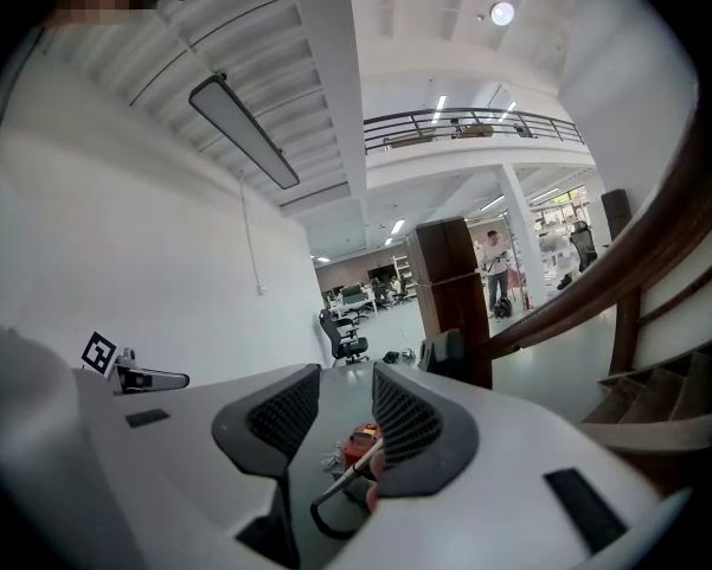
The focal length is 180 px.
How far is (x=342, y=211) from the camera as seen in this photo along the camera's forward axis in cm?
332.4

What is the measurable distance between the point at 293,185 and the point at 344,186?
112.1 centimetres

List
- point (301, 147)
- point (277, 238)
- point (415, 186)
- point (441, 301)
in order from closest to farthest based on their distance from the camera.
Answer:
point (441, 301), point (301, 147), point (277, 238), point (415, 186)

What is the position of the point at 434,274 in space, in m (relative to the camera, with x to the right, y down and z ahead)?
(0.202, -0.026, 0.441)

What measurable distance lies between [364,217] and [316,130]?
7.871 ft

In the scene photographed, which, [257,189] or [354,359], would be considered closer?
[257,189]

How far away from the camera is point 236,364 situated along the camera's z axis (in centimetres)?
109.0

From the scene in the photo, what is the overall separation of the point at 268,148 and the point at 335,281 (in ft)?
16.002

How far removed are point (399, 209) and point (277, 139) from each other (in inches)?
123.47

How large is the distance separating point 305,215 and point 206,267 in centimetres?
231.7

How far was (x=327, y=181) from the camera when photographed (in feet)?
7.493

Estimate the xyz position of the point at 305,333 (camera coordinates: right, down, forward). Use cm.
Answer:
(-72.0, 69.6, 244.2)

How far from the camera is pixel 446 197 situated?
3.349 metres

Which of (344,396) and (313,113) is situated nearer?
(313,113)

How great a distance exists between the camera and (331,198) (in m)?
2.506

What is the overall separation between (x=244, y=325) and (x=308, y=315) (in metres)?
1.451

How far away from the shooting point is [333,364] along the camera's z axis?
10.559 feet

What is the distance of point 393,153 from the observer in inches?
83.65

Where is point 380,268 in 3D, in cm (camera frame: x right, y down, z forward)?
(81.8, -54.1, 580.0)

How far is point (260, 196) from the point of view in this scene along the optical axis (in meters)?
2.011

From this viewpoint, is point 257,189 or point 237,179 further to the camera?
point 257,189

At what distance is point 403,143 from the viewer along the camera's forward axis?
239.0cm

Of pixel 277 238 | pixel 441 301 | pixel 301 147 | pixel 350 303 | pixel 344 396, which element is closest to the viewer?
pixel 441 301
